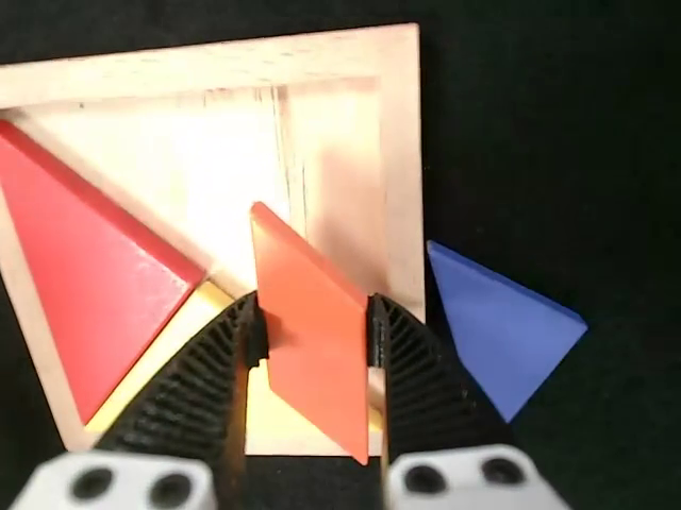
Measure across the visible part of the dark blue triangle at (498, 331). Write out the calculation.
Actual size ≈ 4.3 cm
Edges: (430, 275), (550, 374)
Apparent size = sqrt((550 - 430)^2 + (374 - 275)^2) = 156 px
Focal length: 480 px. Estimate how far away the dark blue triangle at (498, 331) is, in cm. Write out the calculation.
Distance from the camera = focal length * actual size / apparent size = 480 * 4.3 / 156 = 13.2 cm
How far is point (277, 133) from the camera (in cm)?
12.4
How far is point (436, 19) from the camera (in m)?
0.11
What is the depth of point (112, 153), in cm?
13.0
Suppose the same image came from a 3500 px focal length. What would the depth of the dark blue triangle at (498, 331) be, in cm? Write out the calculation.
Distance from the camera = focal length * actual size / apparent size = 3500 * 4.3 / 156 = 96.5 cm
